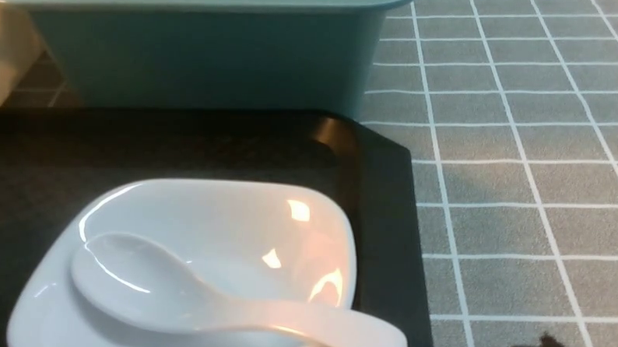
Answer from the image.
Input: What's the z-distance of the surface at (268, 133) from the camera?
Output: Depth: 398 millimeters.
Input: What's the z-distance of the surface at (278, 28) from the camera?
Output: Depth: 373 millimeters.
Input: What's the z-distance of the surface at (198, 323) from the camera?
Output: Depth: 274 millimeters.
Input: What's the z-distance of the surface at (167, 52) from the camera?
Output: Depth: 394 millimeters.
